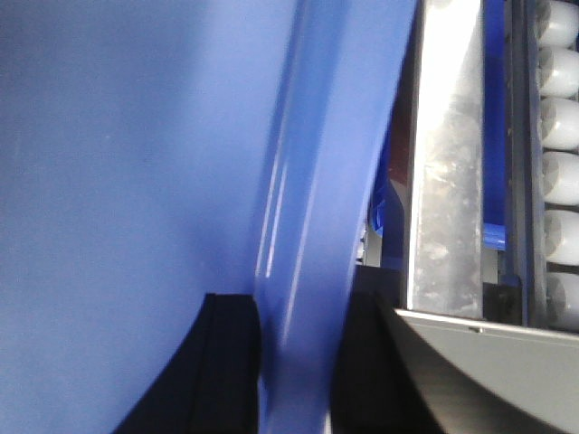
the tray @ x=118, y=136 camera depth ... 6 inches
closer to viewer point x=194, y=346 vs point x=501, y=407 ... point x=501, y=407
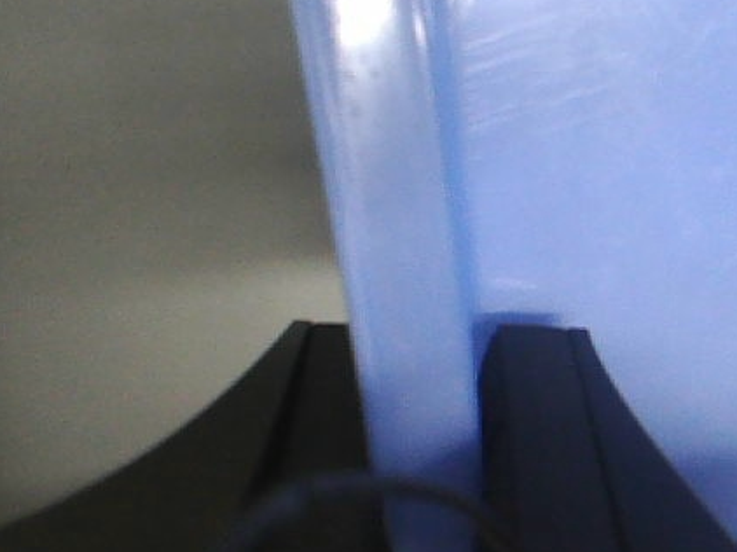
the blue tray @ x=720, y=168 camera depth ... 5 inches
